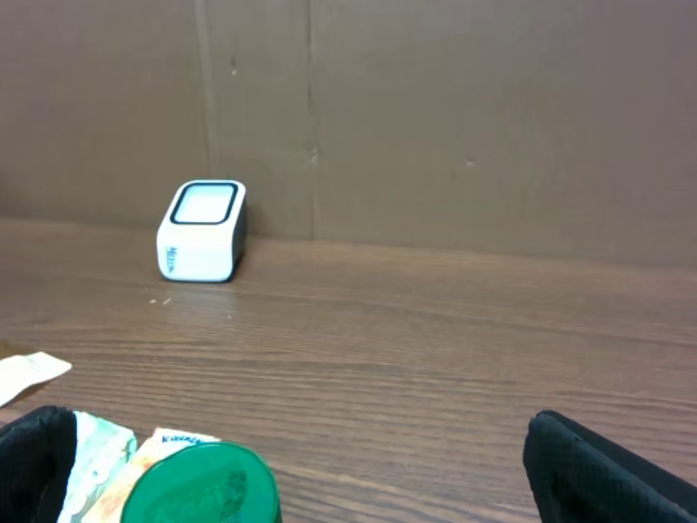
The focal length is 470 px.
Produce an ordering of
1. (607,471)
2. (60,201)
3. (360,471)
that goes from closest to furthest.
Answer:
(607,471), (360,471), (60,201)

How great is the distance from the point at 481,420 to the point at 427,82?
0.38m

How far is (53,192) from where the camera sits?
716mm

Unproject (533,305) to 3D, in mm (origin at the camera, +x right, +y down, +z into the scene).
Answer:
(188, 45, 504)

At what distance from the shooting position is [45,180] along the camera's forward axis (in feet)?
2.33

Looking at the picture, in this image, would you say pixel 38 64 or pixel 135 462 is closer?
pixel 135 462

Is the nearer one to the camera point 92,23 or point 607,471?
point 607,471

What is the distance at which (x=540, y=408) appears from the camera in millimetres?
367

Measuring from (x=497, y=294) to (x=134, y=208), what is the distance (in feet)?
1.74

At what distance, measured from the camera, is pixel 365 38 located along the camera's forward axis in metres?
0.54

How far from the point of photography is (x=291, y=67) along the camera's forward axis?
56.7 cm

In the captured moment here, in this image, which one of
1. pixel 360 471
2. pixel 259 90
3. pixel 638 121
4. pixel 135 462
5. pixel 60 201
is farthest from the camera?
pixel 60 201

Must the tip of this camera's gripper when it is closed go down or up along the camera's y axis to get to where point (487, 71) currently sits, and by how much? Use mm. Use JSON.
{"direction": "up", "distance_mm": 243}

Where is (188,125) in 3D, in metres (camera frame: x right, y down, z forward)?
(-0.220, -0.186, 0.623)

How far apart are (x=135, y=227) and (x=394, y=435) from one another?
1.772 ft

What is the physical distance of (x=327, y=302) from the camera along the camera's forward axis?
0.50m

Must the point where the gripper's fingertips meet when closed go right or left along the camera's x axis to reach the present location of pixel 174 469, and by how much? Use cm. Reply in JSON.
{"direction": "left", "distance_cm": 6.8}

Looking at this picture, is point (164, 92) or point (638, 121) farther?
point (164, 92)

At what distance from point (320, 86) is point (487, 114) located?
198mm

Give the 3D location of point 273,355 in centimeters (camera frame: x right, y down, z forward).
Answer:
(-6.8, 8.4, 41.9)

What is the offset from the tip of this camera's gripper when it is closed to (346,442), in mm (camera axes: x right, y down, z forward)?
(7, 92, 237)

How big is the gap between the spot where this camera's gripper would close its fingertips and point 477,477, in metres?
0.26

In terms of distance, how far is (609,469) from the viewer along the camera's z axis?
7.4 cm

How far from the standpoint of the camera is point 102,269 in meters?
0.56

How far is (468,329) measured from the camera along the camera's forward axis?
46.3 cm

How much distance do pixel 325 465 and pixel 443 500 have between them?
0.08m

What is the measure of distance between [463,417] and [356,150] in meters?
0.36
